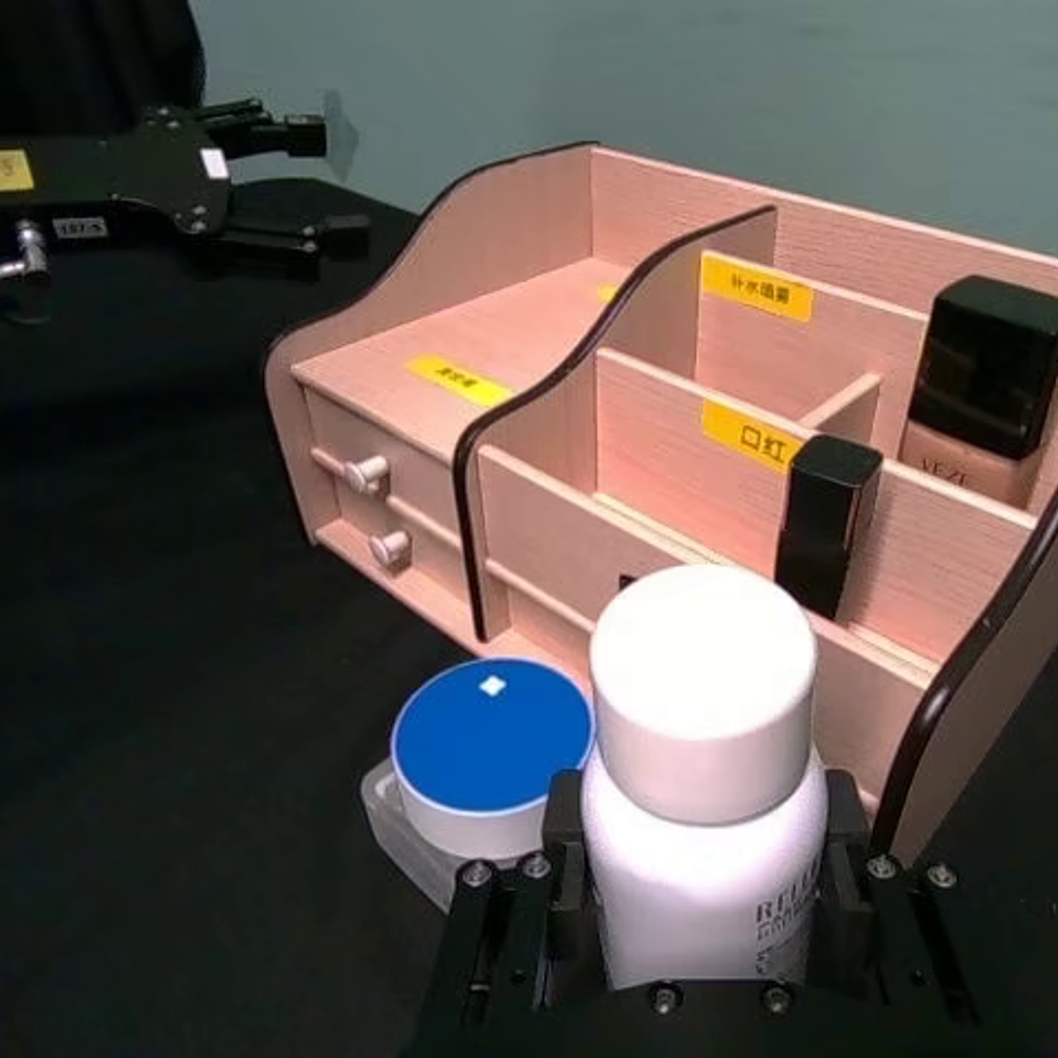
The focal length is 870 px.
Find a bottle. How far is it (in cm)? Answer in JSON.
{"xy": [704, 761], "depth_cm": 11.8}
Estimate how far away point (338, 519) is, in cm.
38.2
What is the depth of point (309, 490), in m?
0.365
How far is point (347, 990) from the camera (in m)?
0.227
